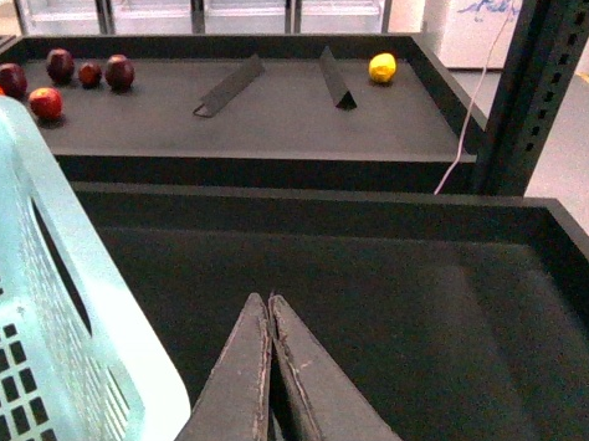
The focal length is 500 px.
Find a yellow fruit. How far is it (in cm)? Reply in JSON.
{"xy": [380, 66], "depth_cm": 123.3}
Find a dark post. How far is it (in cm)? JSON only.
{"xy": [556, 46], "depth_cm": 61.2}
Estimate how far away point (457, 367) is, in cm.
56.7
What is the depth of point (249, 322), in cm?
8.7
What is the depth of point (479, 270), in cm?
69.3
